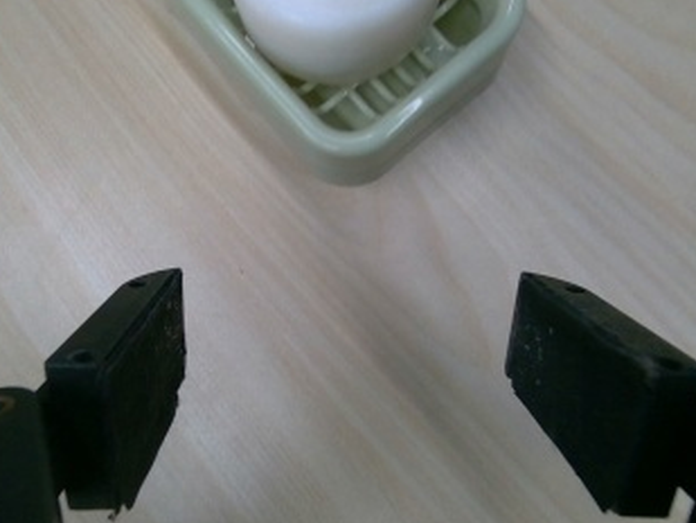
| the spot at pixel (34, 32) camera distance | 19 cm |
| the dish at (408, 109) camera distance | 15 cm |
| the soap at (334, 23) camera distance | 14 cm |
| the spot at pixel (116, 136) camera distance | 19 cm |
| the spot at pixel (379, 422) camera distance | 18 cm |
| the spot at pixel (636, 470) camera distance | 7 cm |
